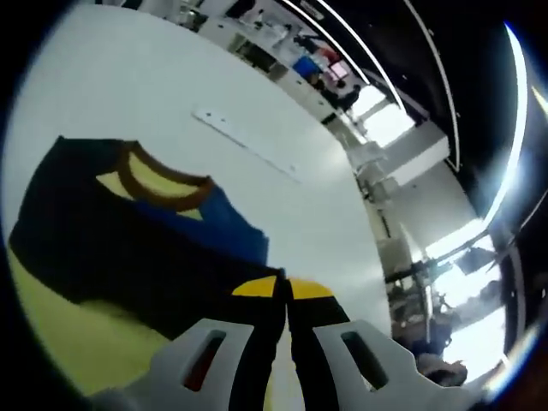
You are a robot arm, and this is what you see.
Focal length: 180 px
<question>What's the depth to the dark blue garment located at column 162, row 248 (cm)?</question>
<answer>15.2 cm</answer>
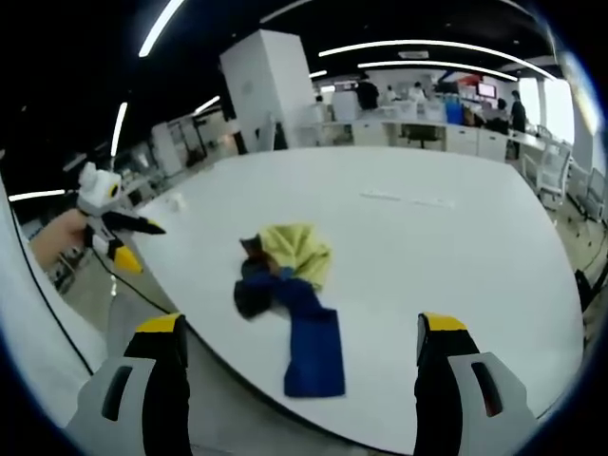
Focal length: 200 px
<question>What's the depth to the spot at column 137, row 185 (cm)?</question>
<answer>433.7 cm</answer>
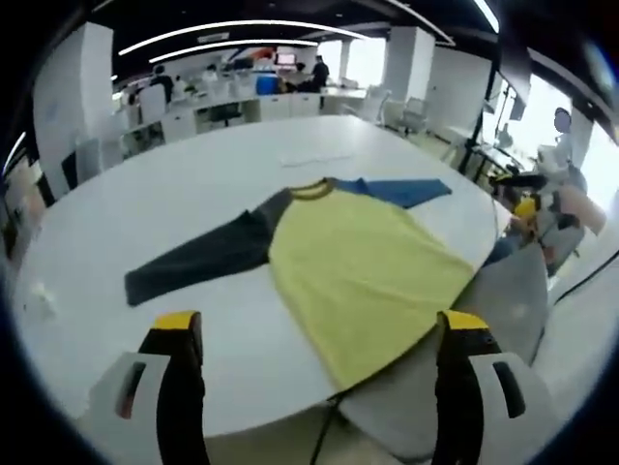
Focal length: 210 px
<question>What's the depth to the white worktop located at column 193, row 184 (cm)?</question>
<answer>52.8 cm</answer>
